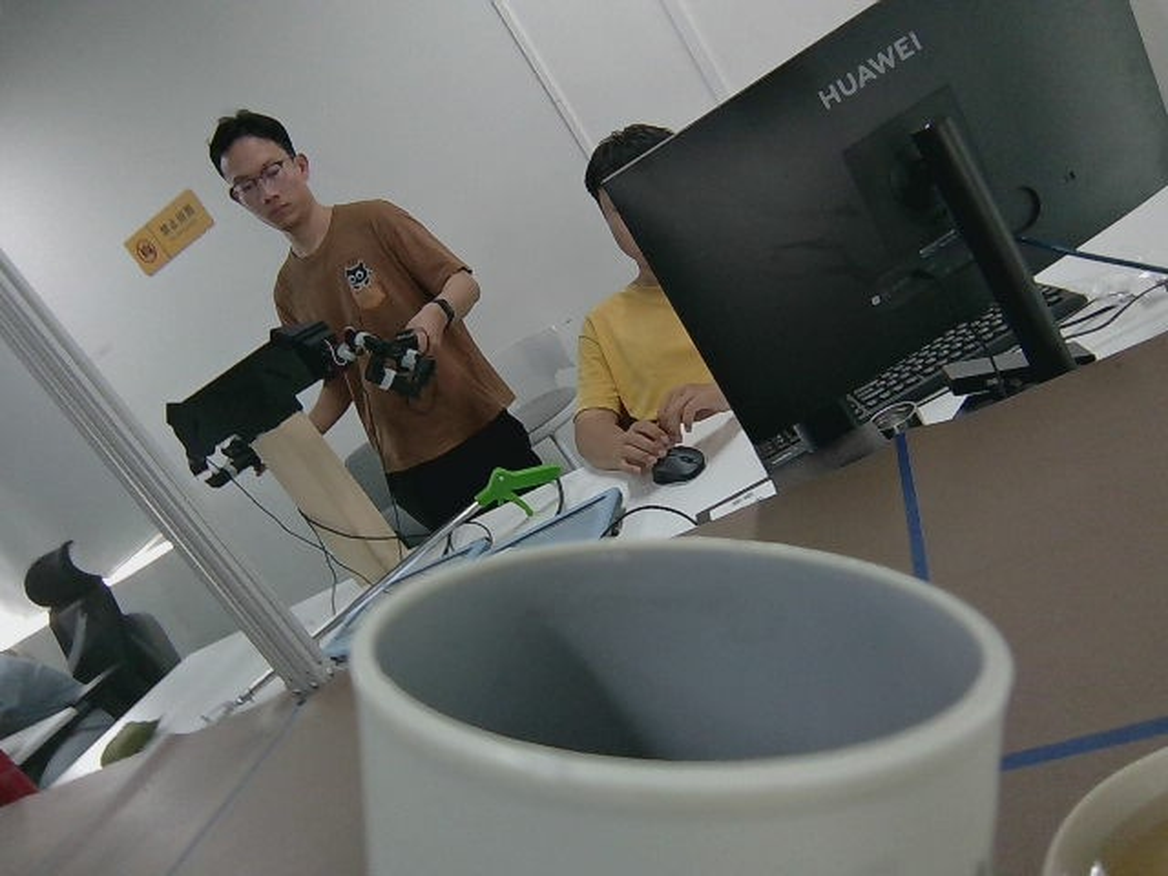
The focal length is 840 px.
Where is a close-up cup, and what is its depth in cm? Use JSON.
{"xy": [674, 712], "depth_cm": 15.4}
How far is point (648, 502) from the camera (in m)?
1.319
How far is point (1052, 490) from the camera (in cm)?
59.6
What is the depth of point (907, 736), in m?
0.092
